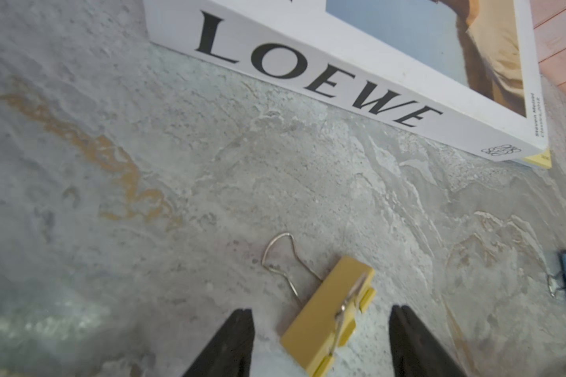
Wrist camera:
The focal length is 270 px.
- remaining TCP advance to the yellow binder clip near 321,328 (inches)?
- 0.5 inches.
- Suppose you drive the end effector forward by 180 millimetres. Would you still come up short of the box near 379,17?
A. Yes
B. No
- B
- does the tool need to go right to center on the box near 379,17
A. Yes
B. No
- A
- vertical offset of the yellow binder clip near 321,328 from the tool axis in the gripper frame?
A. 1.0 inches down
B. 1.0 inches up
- A
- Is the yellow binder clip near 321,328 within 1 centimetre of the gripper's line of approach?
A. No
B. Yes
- A
